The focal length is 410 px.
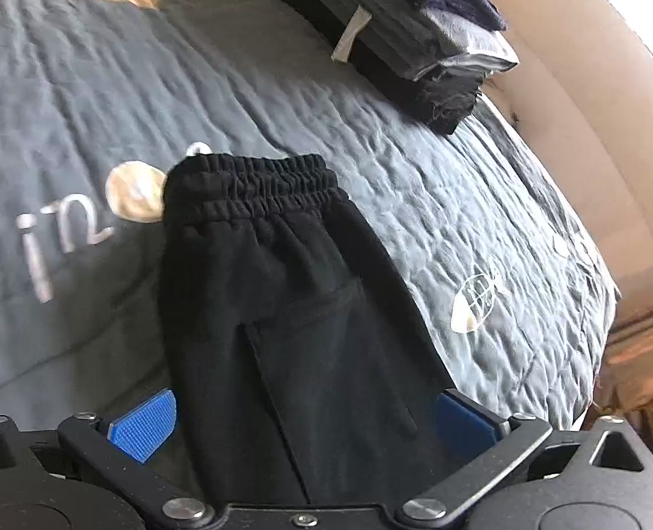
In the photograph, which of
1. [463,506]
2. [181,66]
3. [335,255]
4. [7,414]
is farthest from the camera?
[181,66]

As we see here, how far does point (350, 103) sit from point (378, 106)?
0.05 m

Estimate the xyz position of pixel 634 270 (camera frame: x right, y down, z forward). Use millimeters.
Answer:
(1178, -1, 1235)

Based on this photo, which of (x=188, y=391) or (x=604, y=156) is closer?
(x=188, y=391)

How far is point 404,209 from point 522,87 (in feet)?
3.92

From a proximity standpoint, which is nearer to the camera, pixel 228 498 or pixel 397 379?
pixel 228 498

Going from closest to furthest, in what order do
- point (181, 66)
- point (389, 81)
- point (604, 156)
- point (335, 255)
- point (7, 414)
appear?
1. point (7, 414)
2. point (335, 255)
3. point (181, 66)
4. point (389, 81)
5. point (604, 156)

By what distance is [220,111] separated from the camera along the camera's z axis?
387mm

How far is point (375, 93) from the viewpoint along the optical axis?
52.8cm

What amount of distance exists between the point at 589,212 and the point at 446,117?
1.09 metres

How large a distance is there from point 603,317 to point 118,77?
2.770 ft

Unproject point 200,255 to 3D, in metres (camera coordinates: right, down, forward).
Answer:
(-0.073, -0.006, 0.231)

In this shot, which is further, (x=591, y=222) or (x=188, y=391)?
(x=591, y=222)

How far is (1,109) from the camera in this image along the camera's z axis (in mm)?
259

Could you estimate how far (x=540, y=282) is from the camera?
1.831 feet

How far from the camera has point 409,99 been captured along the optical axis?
53.6 cm

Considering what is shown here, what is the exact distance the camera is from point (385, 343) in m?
0.33

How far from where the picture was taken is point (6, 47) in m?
0.28

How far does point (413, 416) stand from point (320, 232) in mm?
165

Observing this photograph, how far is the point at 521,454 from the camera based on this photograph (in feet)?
0.25

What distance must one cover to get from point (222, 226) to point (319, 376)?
0.381 feet

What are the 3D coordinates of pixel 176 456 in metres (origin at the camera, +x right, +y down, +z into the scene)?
(-0.097, 0.124, 0.233)

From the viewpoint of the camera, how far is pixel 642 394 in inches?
43.90
